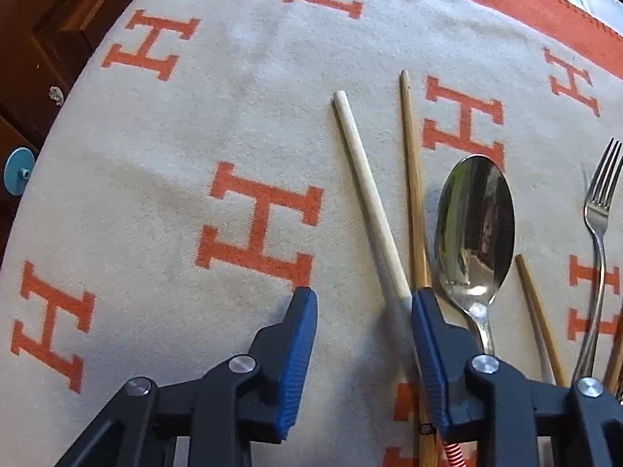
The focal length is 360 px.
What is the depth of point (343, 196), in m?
0.146
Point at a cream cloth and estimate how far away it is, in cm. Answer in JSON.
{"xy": [172, 195], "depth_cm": 13.0}
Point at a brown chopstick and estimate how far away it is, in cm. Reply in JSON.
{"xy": [413, 183], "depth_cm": 15.2}
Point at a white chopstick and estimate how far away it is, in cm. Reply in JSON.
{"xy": [369, 195], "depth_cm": 14.6}
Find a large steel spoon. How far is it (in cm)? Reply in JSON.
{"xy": [474, 230], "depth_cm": 13.2}
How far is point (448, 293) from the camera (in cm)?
13.5
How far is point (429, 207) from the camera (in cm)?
15.3
